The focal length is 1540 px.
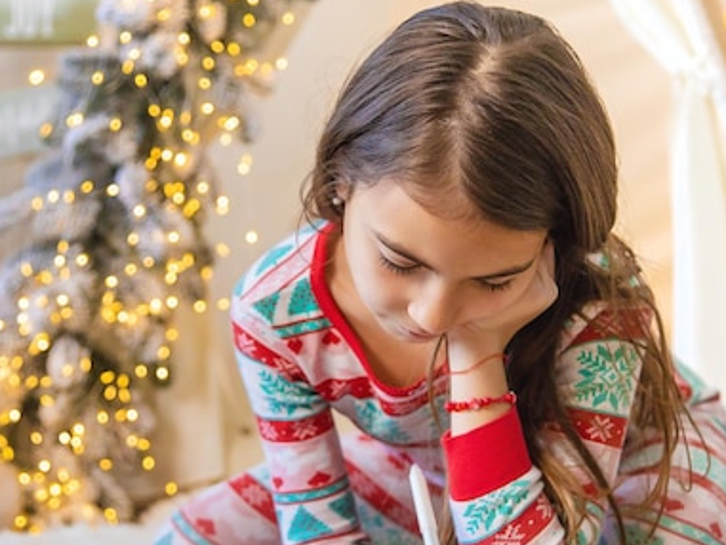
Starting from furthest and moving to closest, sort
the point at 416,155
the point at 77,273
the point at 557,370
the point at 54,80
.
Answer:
the point at 54,80, the point at 77,273, the point at 557,370, the point at 416,155

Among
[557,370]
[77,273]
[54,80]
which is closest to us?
[557,370]

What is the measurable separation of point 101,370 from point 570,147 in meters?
1.55

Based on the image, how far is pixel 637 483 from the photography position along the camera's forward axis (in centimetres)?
132

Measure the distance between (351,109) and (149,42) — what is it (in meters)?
1.38

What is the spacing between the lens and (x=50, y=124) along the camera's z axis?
96.6 inches

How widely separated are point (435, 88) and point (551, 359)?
0.27 meters

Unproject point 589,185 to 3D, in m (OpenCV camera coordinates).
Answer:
(0.15, -0.06, 1.05)

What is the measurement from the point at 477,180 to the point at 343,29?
75.7 inches

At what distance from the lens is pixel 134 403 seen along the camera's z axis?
249 cm

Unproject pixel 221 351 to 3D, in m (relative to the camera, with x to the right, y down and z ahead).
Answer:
(-0.26, 0.14, 2.80)

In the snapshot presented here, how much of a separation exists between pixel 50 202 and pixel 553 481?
4.70ft

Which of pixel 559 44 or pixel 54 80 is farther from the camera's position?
pixel 54 80

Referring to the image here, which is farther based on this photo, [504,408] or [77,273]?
[77,273]

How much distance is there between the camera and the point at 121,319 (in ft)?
8.00

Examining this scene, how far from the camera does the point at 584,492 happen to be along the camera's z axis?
1.16 metres

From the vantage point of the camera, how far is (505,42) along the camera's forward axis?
3.43 ft

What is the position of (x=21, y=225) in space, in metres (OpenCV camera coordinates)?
(-0.60, -0.08, 2.70)

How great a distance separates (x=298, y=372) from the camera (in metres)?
1.26

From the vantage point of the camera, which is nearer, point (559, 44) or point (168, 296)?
point (559, 44)

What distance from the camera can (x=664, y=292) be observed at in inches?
116

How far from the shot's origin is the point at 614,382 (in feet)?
3.86

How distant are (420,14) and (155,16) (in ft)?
4.48
